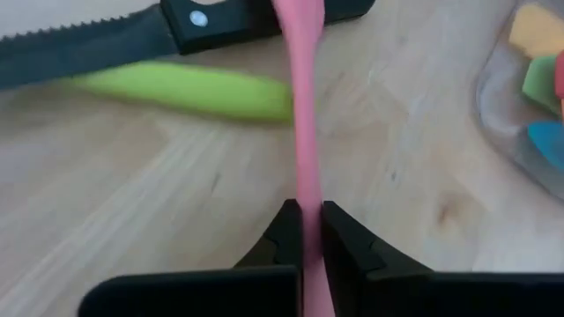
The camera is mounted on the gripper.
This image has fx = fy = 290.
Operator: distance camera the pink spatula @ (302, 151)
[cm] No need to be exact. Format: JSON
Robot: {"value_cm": 10}
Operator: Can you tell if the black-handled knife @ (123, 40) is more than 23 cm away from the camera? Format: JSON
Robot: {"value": false}
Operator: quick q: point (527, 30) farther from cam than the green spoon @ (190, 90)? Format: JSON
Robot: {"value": true}
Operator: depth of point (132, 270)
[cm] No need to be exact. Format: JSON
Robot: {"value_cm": 9}
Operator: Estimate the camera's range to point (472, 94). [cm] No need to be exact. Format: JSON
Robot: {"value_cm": 15}
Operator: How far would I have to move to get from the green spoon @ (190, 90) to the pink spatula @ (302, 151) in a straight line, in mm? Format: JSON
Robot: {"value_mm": 46}
